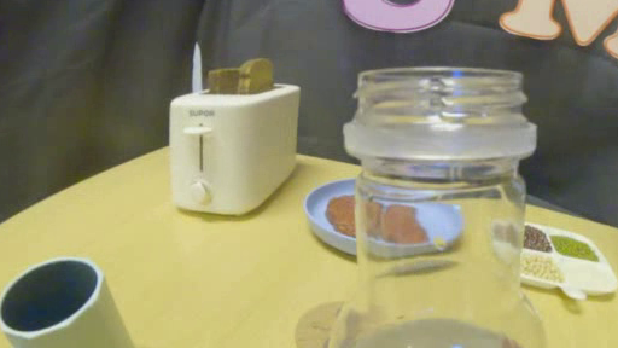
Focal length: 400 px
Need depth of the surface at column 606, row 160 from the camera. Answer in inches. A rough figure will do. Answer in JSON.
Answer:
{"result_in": 23}
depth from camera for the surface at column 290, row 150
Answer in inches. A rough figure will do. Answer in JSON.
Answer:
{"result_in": 25}
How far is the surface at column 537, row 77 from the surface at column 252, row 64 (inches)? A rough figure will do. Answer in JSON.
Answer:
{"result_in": 20}
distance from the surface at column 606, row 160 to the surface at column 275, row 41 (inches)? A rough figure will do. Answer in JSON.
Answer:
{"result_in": 31}
